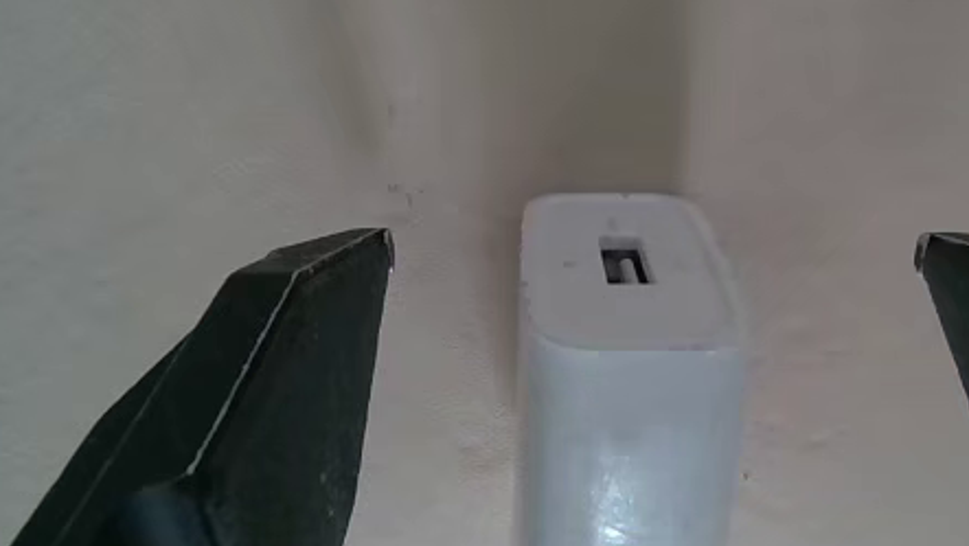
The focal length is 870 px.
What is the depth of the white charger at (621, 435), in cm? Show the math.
Real size ≈ 2.4 cm
Endpoints: (523, 435), (740, 437)
Apparent size = √((740 − 523)² + (437 − 435)²) = 217 px
Depth = focal length × real size / apparent size = 870 × 2.4 / 217 = 9.6 cm
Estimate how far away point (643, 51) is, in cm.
11.7
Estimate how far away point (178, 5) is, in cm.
11.0
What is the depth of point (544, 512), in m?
0.095
